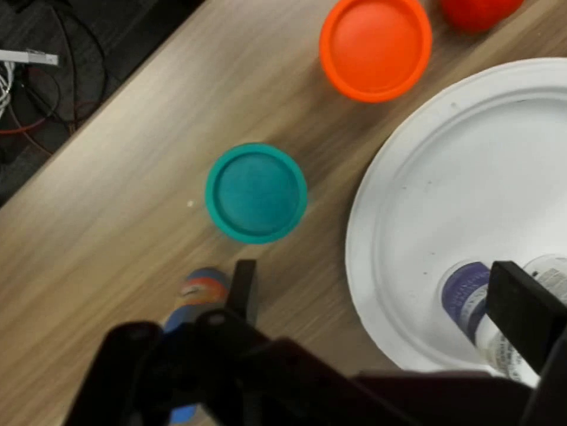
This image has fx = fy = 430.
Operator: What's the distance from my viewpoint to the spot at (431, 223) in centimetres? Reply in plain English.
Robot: Looking through the camera, the spot at (431, 223) is about 27.7 cm away.
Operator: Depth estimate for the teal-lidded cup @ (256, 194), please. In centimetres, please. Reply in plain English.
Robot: The estimated depth of the teal-lidded cup @ (256, 194) from the camera is 21.7 cm.
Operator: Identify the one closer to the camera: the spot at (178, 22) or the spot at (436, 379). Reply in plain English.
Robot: Between the spot at (178, 22) and the spot at (436, 379), the one closer to the camera is the spot at (436, 379).
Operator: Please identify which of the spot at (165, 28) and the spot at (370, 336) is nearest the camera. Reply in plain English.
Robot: Of the spot at (165, 28) and the spot at (370, 336), the lower depth value goes to the spot at (370, 336).
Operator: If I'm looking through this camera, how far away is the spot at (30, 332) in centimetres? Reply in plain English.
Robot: The camera sees the spot at (30, 332) at a depth of 29.2 cm.
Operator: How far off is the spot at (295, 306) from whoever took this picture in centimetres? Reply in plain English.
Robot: From where the picture was taken, the spot at (295, 306) is about 29.3 cm away.
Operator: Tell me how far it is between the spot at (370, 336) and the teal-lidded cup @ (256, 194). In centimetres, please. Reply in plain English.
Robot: The straight-line distance between the spot at (370, 336) and the teal-lidded cup @ (256, 194) is 12.8 cm.
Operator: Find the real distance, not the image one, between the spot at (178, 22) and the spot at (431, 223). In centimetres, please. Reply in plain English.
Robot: The straight-line distance between the spot at (178, 22) and the spot at (431, 223) is 117.1 cm.
